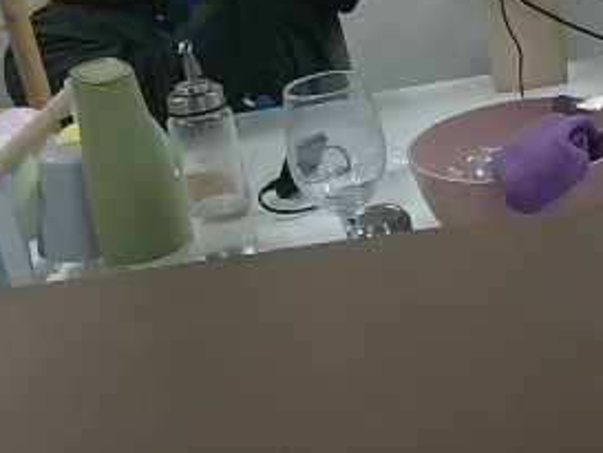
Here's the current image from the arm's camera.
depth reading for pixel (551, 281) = 60.9 centimeters
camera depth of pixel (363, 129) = 76.4 centimeters
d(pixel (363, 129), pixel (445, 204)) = 9.8 centimeters
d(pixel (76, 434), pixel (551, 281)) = 28.3 centimeters
